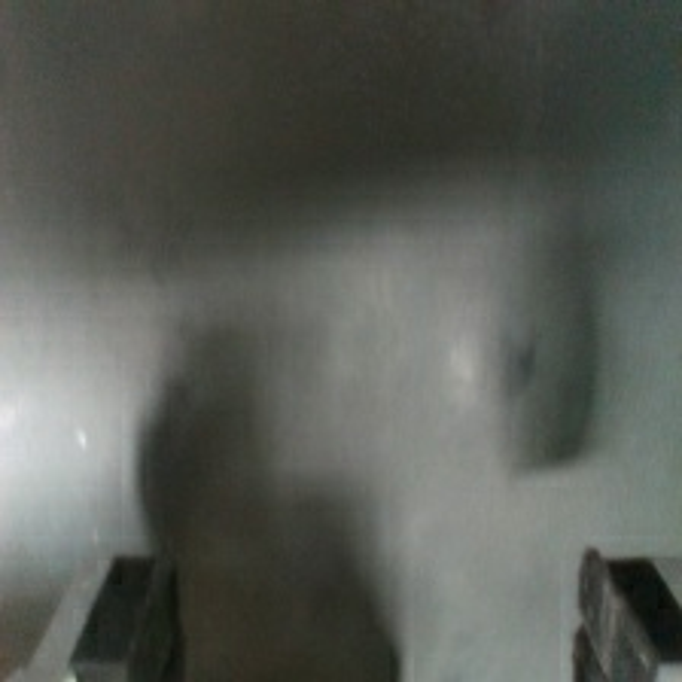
The range from the camera to the surface at (570,576) is 10.1 cm.
The distance from the camera to the surface at (622,315) is 8.4 cm.
The distance from the surface at (570,576) to the surface at (622,315) is 3.5 cm.
